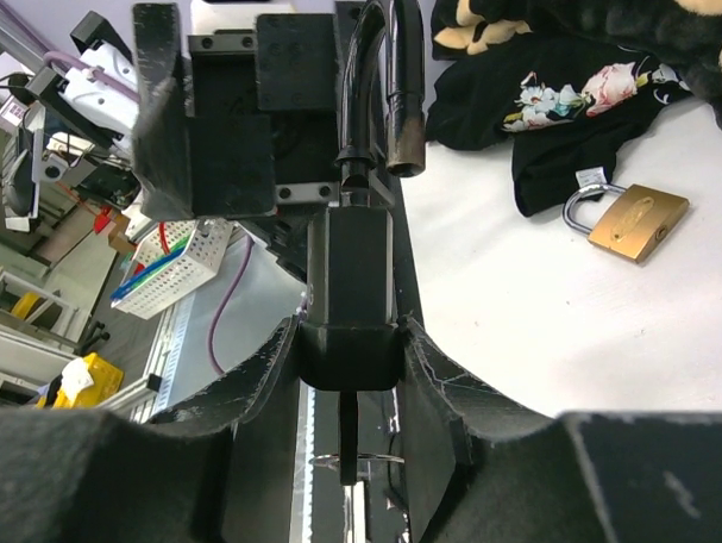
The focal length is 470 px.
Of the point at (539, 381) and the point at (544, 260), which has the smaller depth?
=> the point at (539, 381)
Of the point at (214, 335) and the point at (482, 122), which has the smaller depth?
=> the point at (482, 122)
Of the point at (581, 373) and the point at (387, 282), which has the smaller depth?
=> the point at (387, 282)
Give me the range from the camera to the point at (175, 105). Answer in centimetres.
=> around 18.5 cm
